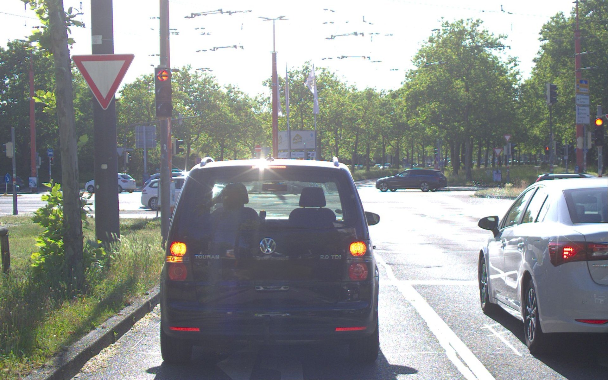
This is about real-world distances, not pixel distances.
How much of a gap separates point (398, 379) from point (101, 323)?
3171 millimetres

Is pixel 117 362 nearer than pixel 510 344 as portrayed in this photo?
Yes

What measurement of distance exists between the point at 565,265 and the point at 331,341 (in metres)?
1.91

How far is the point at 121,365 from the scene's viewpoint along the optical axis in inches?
336

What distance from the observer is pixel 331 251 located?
26.2ft

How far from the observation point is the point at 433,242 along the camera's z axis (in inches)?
962

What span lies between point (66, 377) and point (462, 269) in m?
10.6

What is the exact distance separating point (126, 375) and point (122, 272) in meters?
5.51

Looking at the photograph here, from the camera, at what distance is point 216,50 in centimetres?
3326

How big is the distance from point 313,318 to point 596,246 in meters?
2.23

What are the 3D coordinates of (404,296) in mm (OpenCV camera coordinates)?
(1267, 1357, 13421)

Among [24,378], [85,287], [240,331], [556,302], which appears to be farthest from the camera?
[85,287]

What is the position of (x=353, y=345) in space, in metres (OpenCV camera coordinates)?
(0.40, 1.22, 8.34)

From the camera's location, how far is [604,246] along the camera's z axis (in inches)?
323

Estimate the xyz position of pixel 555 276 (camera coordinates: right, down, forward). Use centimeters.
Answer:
(200, 71, 856)

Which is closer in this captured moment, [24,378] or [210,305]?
[24,378]

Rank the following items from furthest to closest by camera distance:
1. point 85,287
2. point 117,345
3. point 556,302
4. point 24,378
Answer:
point 85,287 → point 117,345 → point 556,302 → point 24,378

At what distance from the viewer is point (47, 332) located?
8.74m

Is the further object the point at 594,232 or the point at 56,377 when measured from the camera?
the point at 594,232

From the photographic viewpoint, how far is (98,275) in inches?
497

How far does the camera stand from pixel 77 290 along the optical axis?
11875mm

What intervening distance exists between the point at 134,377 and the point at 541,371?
313cm

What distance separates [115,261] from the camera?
13.1 metres
